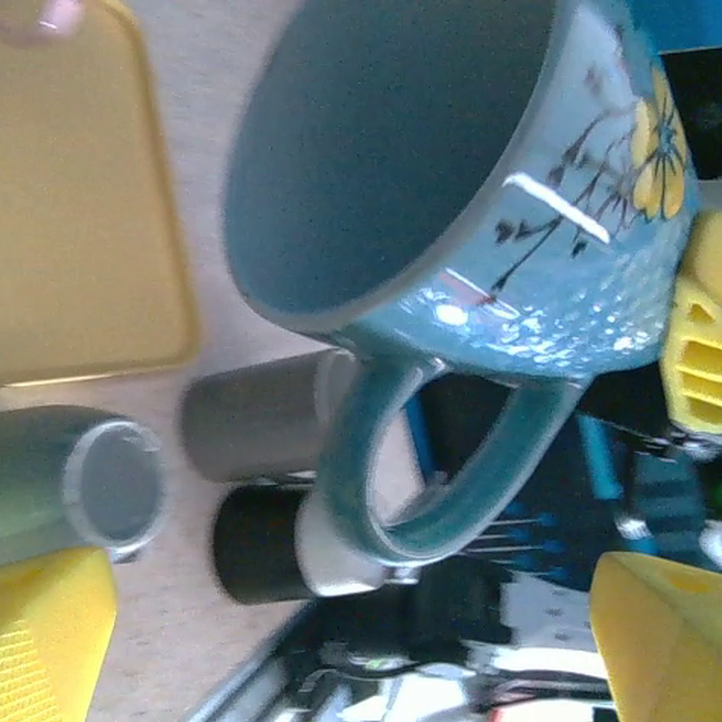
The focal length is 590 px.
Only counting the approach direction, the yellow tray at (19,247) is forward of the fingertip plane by 24.7 centimeters.
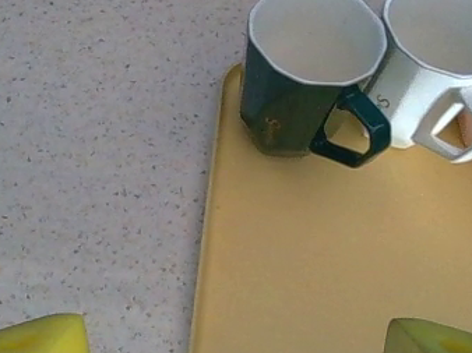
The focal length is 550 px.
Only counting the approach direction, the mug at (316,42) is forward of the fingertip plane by 26.6 centimeters.
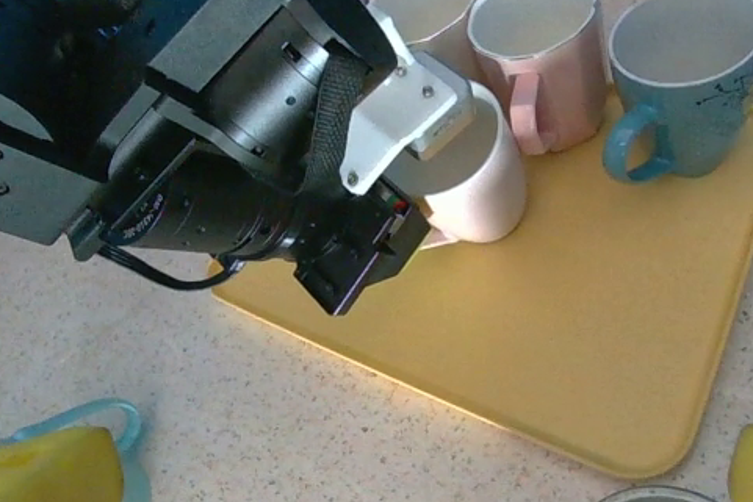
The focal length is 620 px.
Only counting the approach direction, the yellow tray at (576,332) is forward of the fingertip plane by 24.2 centimeters.
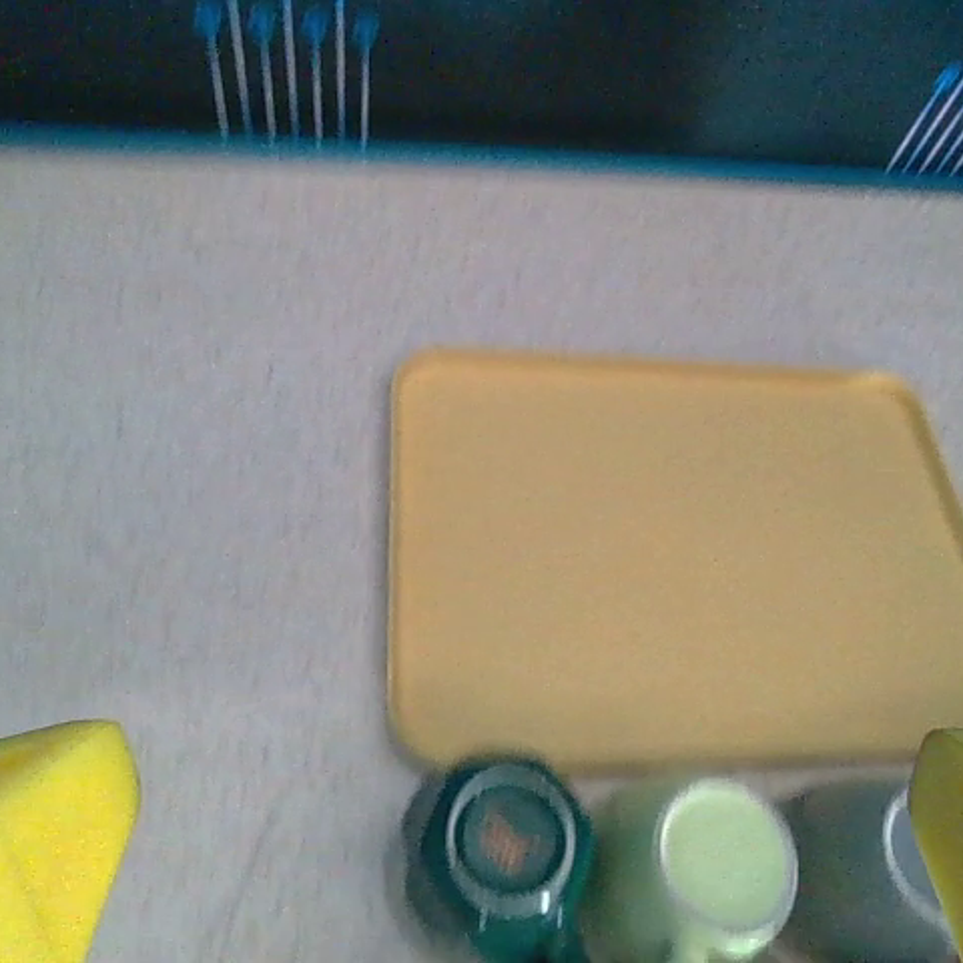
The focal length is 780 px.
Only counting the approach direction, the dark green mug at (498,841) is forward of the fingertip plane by 12.1 centimeters.
